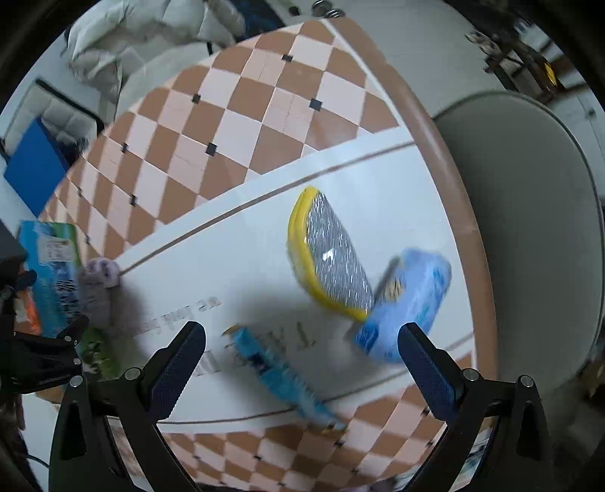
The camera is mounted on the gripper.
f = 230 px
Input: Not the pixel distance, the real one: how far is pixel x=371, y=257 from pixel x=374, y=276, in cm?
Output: ~1.8 centimeters
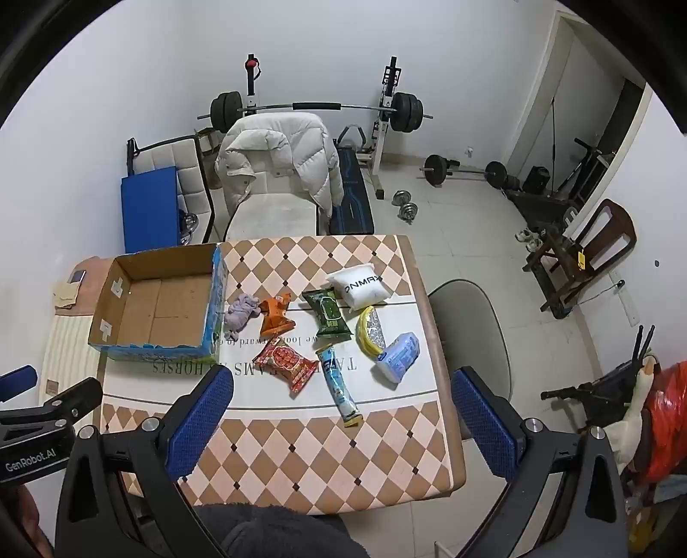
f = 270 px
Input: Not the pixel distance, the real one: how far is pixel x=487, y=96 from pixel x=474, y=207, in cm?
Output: ~112.5 centimeters
